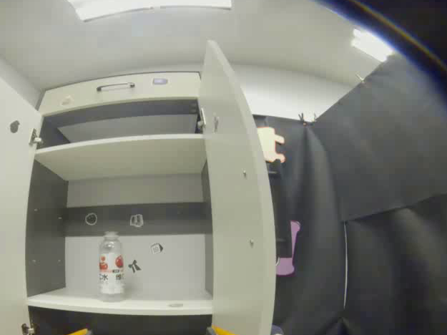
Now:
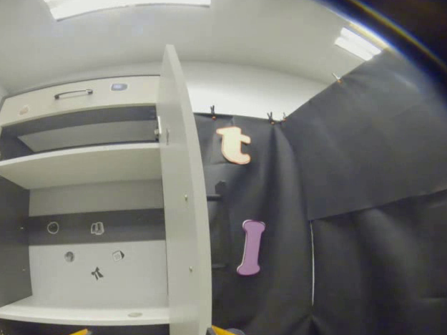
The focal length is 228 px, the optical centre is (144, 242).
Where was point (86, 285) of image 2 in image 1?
[122, 277]
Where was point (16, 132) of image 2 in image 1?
[56, 122]
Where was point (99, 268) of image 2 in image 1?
[136, 261]
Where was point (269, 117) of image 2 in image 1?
[300, 117]
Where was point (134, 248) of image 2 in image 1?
[173, 241]
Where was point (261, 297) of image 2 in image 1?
[295, 298]
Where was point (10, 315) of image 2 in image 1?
[43, 303]
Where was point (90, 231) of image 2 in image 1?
[129, 223]
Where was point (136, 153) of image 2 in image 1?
[180, 144]
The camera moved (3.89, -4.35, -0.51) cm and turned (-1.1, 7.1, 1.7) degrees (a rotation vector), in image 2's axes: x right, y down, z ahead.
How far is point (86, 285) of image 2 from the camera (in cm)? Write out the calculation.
Same point in image 1: (122, 277)
Lens distortion: too large to triangulate
Depth by eye ~ 81.1 cm
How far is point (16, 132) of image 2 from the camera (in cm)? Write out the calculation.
Same point in image 1: (56, 122)
Lens distortion: too large to triangulate
Depth by eye ~ 56.1 cm
